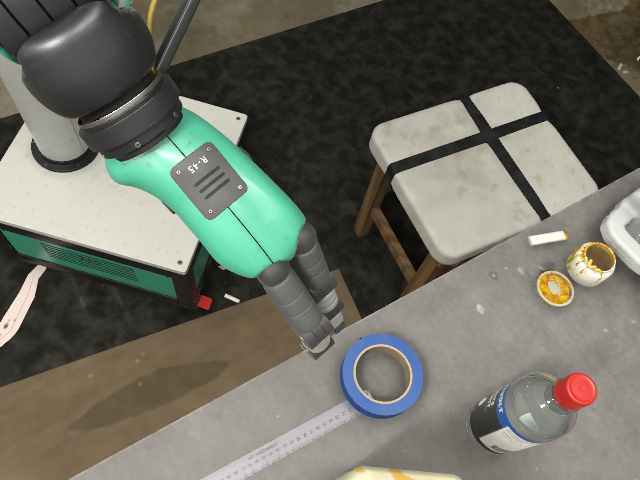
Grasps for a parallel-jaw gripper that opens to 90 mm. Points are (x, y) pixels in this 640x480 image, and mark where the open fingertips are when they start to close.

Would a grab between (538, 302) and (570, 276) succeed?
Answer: No

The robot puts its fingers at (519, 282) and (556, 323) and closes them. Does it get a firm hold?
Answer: No

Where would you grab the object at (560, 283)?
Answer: [[535, 269], [573, 311]]

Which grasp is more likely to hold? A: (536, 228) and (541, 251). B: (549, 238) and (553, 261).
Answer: A

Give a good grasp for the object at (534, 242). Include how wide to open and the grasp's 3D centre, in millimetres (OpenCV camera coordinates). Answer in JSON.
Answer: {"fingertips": [[538, 224], [555, 253]], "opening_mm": 56, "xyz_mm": [368, -2, 965]}

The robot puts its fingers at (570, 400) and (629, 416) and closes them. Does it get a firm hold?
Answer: No

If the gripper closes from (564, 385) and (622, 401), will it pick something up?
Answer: No

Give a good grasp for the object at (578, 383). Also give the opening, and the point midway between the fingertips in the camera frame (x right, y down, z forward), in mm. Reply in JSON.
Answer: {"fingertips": [[552, 370], [580, 421]], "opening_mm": 56, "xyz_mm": [261, 164, 629]}

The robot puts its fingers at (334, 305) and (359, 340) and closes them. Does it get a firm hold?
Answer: No

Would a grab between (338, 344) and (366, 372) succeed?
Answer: Yes

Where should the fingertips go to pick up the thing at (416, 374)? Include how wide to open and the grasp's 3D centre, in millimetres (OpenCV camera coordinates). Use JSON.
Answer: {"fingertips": [[344, 344], [366, 364]], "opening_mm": 42, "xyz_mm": [50, 162, 838]}

